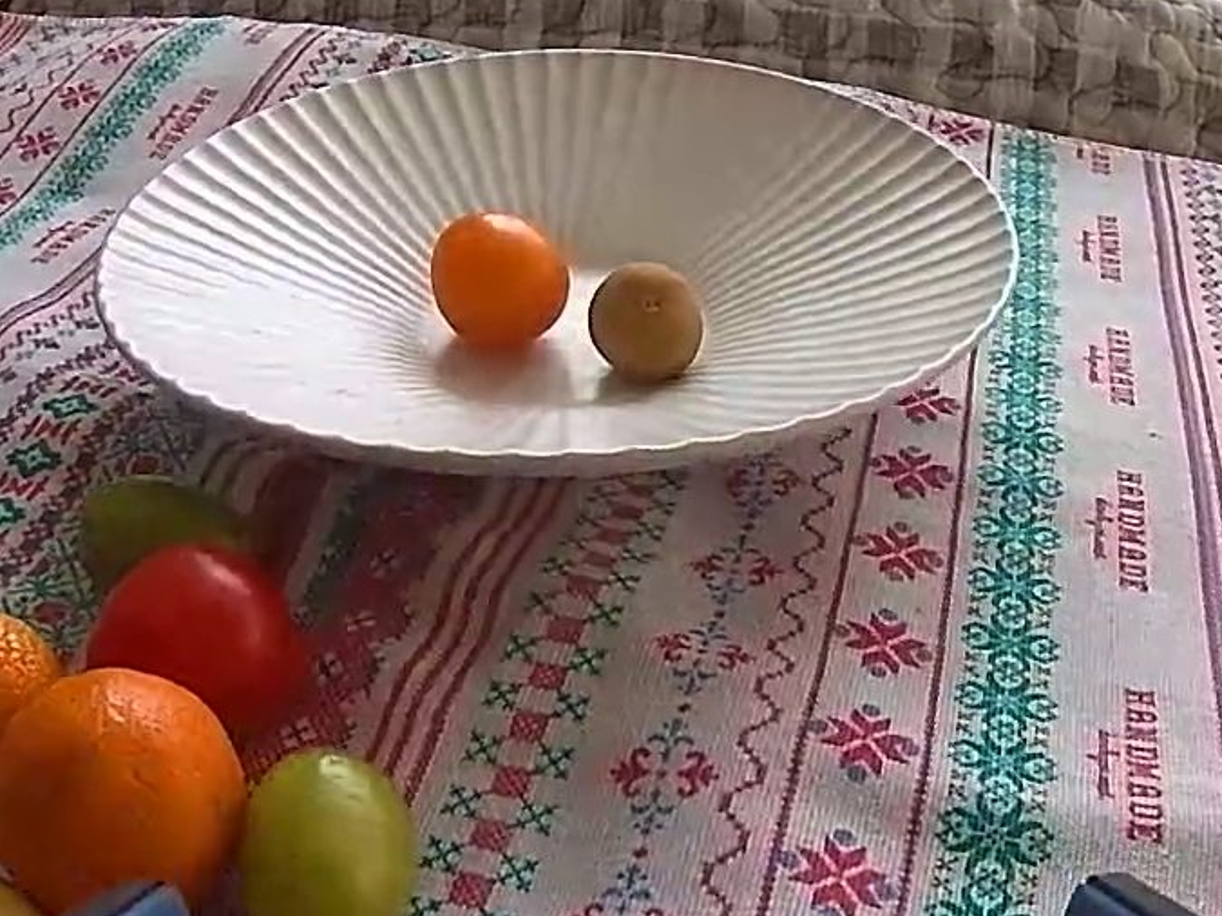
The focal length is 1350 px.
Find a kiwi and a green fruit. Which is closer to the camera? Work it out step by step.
Kiwi: at (641, 321), depth ≈ 29.5 cm
Green fruit: at (330, 835), depth ≈ 18.6 cm
Compare the depths: 18.6 < 29.5
Closer to the camera: green fruit
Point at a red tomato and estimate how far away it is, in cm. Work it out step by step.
Location: (189, 614)
Opposite edges: (114, 587), (304, 676)
Span in the image = √((304 − 114)² + (676 − 587)²) = 210 px
Real span ≈ 3.7 cm
Distance = focal length × real span / span in the image = 1350 × 3.7 / 210 = 23.8 cm
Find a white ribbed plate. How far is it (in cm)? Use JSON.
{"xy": [842, 247], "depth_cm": 32.0}
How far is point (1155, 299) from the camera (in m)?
0.354
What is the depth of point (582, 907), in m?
0.202
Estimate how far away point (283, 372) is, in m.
0.283
